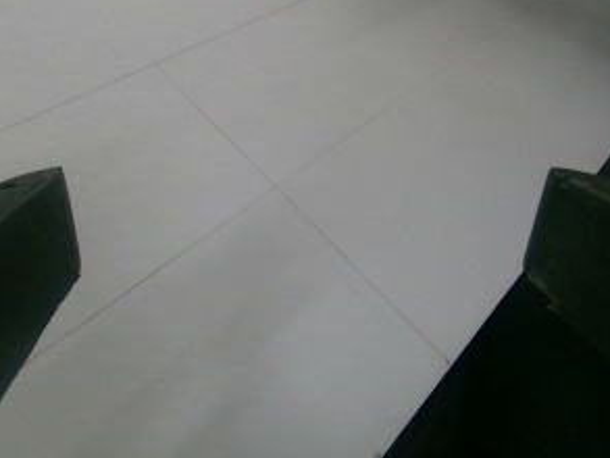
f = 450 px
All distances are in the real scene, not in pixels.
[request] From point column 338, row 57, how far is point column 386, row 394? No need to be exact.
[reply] 19 cm
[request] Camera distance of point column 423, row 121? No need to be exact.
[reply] 26 cm
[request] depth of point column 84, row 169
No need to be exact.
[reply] 19 cm
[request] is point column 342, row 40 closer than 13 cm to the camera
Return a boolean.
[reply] false
